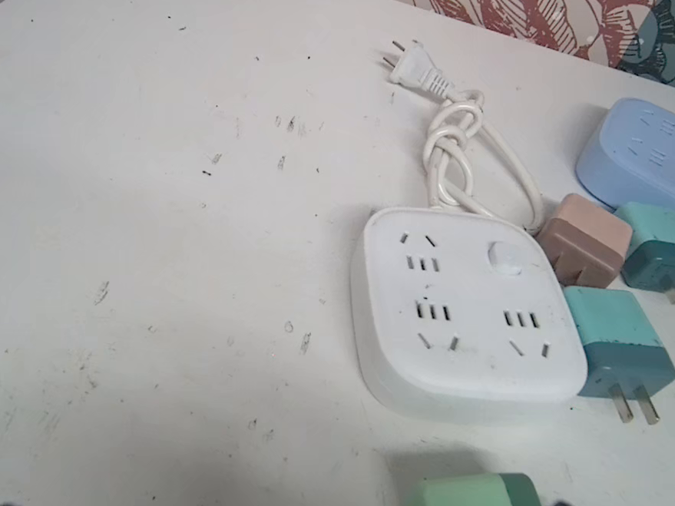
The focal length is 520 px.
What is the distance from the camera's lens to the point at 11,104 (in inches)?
11.56

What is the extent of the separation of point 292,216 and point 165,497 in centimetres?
15.1

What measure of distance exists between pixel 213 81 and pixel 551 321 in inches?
9.95

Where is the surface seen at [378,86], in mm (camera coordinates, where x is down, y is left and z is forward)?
(-118, -28, 393)

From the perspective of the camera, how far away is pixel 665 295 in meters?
0.327

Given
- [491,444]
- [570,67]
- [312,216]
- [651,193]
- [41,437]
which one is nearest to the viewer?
[41,437]

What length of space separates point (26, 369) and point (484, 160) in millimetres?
300

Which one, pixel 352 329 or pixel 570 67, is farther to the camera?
pixel 570 67

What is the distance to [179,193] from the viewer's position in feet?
0.930

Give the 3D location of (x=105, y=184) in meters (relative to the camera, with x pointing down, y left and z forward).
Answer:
(-0.036, 0.130, 0.275)

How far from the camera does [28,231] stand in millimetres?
245

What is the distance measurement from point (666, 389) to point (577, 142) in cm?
18.8

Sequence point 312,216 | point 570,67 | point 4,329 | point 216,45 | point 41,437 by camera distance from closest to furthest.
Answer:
point 41,437, point 4,329, point 312,216, point 216,45, point 570,67

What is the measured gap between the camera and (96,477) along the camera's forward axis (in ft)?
0.626

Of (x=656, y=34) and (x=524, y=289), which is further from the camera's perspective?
(x=656, y=34)

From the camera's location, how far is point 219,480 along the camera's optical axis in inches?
7.95

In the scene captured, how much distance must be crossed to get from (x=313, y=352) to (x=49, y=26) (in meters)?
0.297

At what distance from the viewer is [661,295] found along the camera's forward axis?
1.067 feet

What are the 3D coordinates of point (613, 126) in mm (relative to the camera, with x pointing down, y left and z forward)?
(-81, -183, 371)

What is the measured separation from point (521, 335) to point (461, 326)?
0.028 metres

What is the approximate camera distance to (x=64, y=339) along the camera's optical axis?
0.218 metres

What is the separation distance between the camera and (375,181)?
32.8 centimetres

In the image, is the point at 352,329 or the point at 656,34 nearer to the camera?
the point at 352,329
